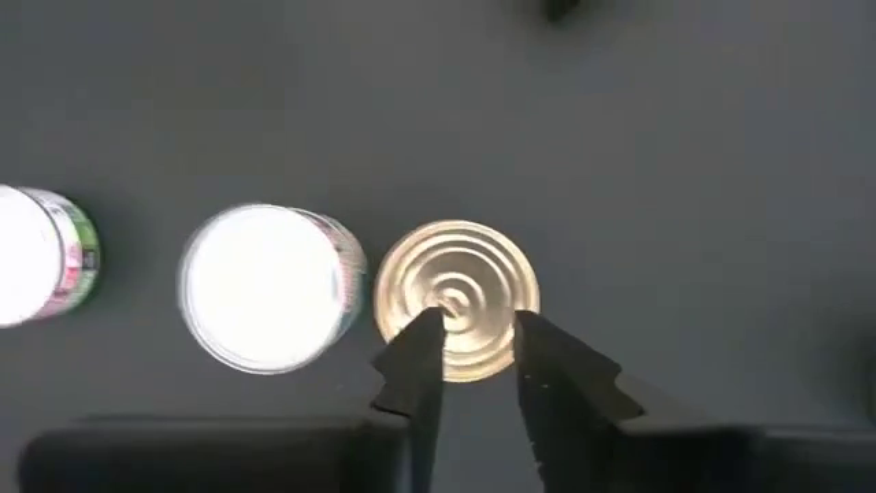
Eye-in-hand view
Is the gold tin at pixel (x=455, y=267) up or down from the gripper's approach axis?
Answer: Down.
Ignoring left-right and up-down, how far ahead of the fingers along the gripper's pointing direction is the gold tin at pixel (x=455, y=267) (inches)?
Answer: 4.9 in.
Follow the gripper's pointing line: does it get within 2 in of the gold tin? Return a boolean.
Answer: True
